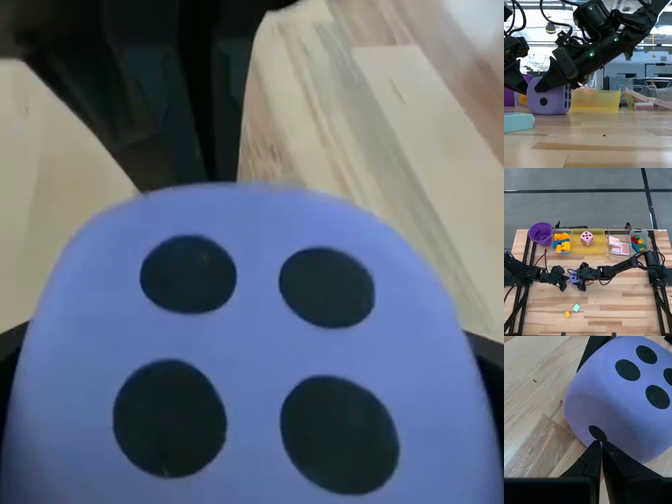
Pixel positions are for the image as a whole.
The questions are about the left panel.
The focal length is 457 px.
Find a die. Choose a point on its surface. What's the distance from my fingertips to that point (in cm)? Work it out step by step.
Where the fingertips would meet: at (238, 331), depth ≈ 10.9 cm
Die: at (244, 356), depth ≈ 7.2 cm
Ahead = object depth - fingertip depth = 7.2 - 10.9 = -3.7 cm
Right of the fingertips ≈ -0.3 cm
Down from the fingertips ≈ -0.2 cm
Distance = sqrt(ahead^2 + right^2 + down^2) = sqrt((-3.7)^2 + (-0.3)^2 + (-0.2)^2) = 3.7 cm
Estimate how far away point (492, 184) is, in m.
0.208
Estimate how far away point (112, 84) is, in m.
0.120
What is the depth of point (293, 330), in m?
0.074
